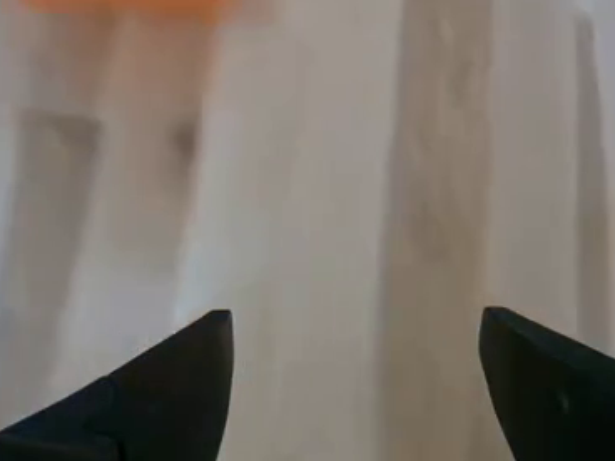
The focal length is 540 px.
please estimate depth for the surface at (420, 344)
(in inches)

It's 9.3 inches away.

Estimate how far from the lens the surface at (87, 428) is. (in inches)

I'd say 2.4 inches.

At what distance from the camera does the surface at (400, 326) appear in inches?

Looks like 9.4 inches.

Say the depth of the surface at (470, 59). (in inches)

Roughly 10.7 inches.

Distance from the surface at (386, 37) to the surface at (325, 74) in inches?

~1.5 inches

